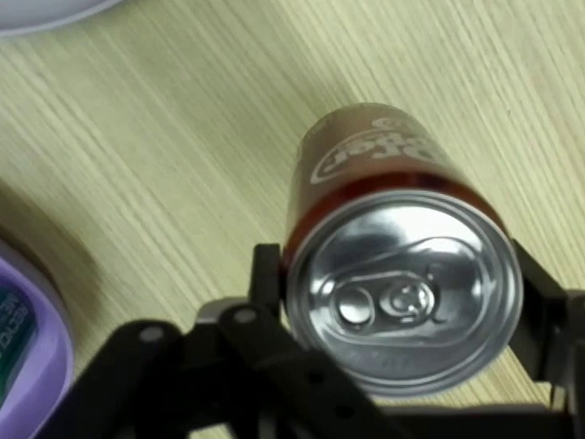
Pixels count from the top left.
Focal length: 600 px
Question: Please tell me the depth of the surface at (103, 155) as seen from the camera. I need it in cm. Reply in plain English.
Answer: The surface at (103, 155) sits 28.4 centimetres from the camera.

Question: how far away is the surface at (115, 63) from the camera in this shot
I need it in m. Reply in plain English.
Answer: The surface at (115, 63) lies at roughly 0.267 metres from the camera.

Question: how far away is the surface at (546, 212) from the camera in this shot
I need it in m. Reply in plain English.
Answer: The surface at (546, 212) appears at a camera distance of 0.305 metres.

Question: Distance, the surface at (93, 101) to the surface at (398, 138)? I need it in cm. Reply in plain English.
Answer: Taking depth into account, the surface at (93, 101) and the surface at (398, 138) are 16.7 centimetres apart.

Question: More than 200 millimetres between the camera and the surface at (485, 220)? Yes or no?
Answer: No.

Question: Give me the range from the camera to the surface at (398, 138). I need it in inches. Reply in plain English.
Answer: Seen from the camera, the surface at (398, 138) lies at a depth of 6.4 inches.

